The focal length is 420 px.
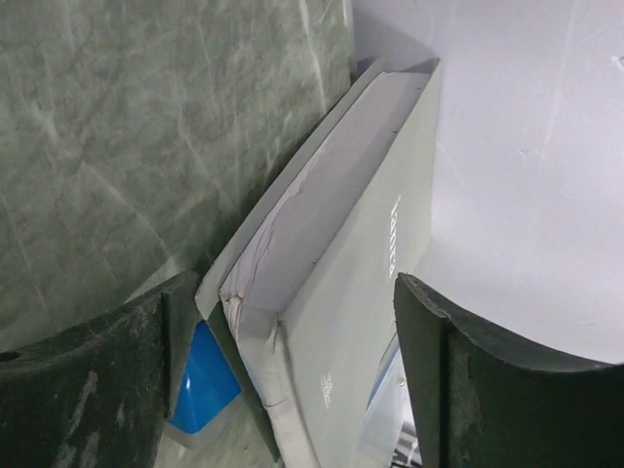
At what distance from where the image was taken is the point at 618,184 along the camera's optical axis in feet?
0.860

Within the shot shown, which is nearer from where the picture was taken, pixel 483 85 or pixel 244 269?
pixel 244 269

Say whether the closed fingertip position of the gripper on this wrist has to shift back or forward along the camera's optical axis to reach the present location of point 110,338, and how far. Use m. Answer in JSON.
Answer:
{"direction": "back", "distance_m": 0.061}

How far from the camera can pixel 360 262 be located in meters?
0.199

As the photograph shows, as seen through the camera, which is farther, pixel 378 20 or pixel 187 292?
pixel 378 20

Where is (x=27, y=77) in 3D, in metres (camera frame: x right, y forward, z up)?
(-0.073, 0.107, 0.040)

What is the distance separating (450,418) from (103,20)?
138 millimetres

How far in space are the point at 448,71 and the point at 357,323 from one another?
0.177 metres

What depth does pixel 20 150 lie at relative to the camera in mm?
109

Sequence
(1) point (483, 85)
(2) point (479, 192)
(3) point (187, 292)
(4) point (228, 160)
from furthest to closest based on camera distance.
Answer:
(2) point (479, 192)
(1) point (483, 85)
(4) point (228, 160)
(3) point (187, 292)

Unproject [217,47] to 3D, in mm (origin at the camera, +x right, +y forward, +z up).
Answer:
(-36, 160, 71)

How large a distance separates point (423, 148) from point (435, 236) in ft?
0.365

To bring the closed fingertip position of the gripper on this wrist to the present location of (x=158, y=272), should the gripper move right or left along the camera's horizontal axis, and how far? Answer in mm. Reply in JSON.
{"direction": "left", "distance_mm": 52}

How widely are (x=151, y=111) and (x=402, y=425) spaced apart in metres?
0.578

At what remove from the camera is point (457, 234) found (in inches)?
13.85

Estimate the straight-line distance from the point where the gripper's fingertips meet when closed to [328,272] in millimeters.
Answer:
20

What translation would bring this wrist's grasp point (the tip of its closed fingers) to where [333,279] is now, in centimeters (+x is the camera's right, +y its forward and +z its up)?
(1.4, 2.2, 0.0)

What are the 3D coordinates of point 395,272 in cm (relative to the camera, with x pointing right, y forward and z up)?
(5.3, 26.9, -2.4)

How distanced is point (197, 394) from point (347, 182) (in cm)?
10.6

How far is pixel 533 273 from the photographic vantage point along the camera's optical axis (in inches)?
13.17

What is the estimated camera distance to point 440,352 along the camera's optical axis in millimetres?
97

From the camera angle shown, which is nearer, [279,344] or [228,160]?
[279,344]

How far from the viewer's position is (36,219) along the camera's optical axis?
117mm

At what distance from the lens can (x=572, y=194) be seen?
0.281 meters

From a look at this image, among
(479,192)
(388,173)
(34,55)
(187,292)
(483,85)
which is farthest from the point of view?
(479,192)

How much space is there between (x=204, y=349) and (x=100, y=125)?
3.42 inches

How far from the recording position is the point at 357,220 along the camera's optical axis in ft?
0.602
